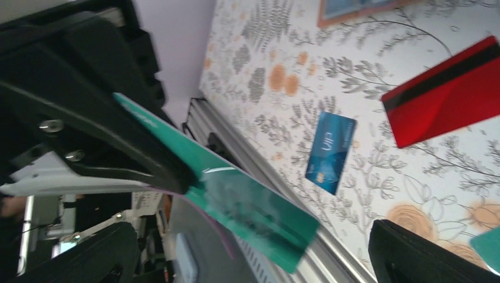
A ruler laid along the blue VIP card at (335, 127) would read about 8 centimetres.
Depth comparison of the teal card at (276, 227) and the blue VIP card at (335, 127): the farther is the blue VIP card.
